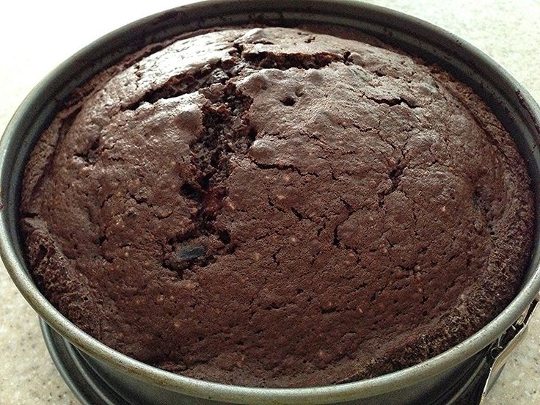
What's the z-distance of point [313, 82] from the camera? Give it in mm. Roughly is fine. 424 mm
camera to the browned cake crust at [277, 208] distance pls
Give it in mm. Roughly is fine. 398 mm
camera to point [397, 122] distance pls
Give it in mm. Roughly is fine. 424 mm
